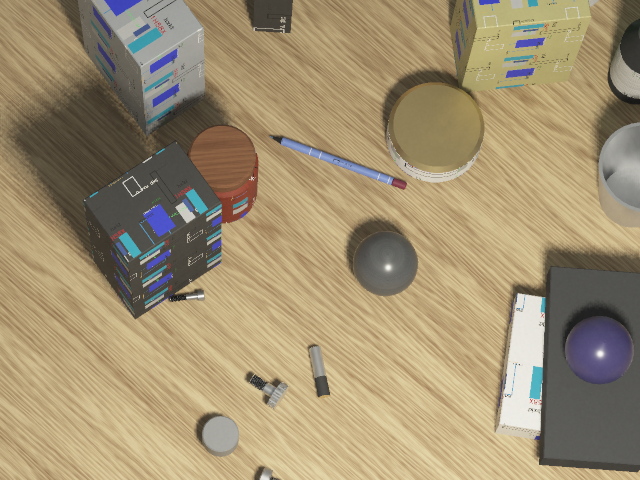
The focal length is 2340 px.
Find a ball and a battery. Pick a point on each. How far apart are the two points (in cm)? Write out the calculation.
Ball: pixel (599, 350), depth: about 191.2 cm
Battery: pixel (319, 372), depth: about 201.1 cm
Difference across the image: about 23.0 cm
Depth difference = 201.1 - 191.2 = 9.9 cm
Straight-line distance = sqrt(difference across the image^2 + depth difference^2) = sqrt(23.0^2 + 9.9^2) = 25.0 cm
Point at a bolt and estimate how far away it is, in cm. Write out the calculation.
Position in the image: (270, 390)
Opposite edges: (252, 378), (282, 398)
Apparent size = sqrt((282 - 252)^2 + (398 - 378)^2) = 36 px
Actual size: about 3.2 cm
Depth = focal length * actual size / apparent size = 2340 * 3.2 / 36 = 208.0 cm
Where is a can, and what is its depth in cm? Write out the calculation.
Position in the image: (435, 132)
Opposite edges: (419, 179), (450, 85)
Apparent size = sqrt((450 - 419)^2 + (179 - 85)^2) = 99 px
Actual size: about 8.8 cm
Depth = focal length * actual size / apparent size = 2340 * 8.8 / 99 = 208.0 cm
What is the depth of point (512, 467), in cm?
200.3
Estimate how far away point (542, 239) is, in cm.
206.7
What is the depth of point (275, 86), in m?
2.100
